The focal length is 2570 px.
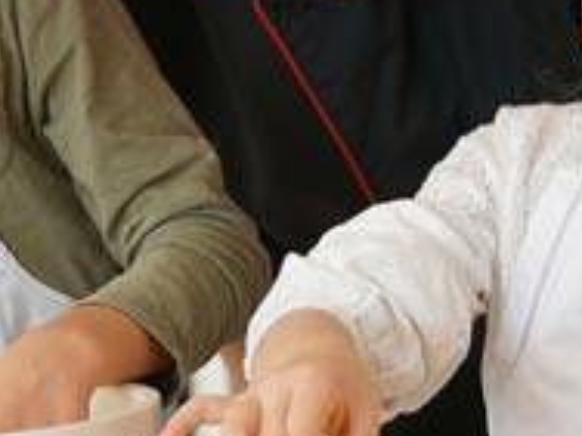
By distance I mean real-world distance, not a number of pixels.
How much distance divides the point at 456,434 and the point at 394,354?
454 millimetres

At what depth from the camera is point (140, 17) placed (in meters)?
1.82

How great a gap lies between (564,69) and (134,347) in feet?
1.64

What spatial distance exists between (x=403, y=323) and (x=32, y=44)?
296 mm

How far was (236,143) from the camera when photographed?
6.01ft

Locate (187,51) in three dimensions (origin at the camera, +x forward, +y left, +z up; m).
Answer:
(1.82, 0.07, 0.12)

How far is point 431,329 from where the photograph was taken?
1365 mm

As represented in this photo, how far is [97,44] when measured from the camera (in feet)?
4.93

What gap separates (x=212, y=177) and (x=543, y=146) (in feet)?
0.62

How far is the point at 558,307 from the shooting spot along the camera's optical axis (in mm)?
1431

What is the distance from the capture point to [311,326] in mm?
1292

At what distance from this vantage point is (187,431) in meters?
1.14

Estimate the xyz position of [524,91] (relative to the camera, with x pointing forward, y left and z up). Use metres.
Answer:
(1.75, -0.16, 0.09)

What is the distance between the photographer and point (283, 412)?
1.16 metres

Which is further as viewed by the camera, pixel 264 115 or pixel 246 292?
pixel 264 115

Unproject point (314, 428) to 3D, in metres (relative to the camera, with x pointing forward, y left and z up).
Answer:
(1.15, -0.01, -0.09)

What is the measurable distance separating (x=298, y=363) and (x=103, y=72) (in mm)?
325

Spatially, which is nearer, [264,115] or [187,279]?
[187,279]

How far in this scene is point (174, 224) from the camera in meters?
1.43

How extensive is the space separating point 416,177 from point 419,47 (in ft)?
0.30
